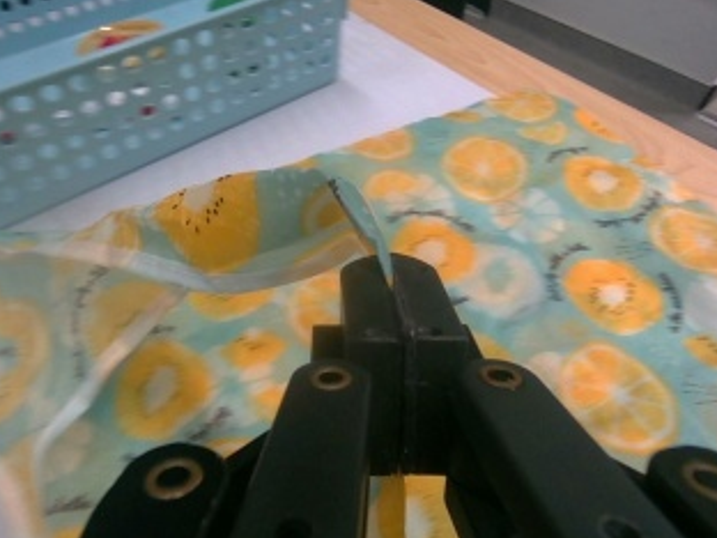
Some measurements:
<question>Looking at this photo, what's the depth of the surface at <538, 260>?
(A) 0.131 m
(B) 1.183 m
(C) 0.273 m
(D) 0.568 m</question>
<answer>C</answer>
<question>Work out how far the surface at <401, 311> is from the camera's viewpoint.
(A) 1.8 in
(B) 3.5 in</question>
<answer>B</answer>
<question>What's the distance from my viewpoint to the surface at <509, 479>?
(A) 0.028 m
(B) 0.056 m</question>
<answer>B</answer>
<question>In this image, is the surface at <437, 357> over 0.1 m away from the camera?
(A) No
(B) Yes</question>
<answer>A</answer>
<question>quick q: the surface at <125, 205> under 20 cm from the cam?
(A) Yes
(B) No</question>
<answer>B</answer>
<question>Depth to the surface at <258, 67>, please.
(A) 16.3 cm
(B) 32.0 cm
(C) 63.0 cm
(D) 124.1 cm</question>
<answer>B</answer>
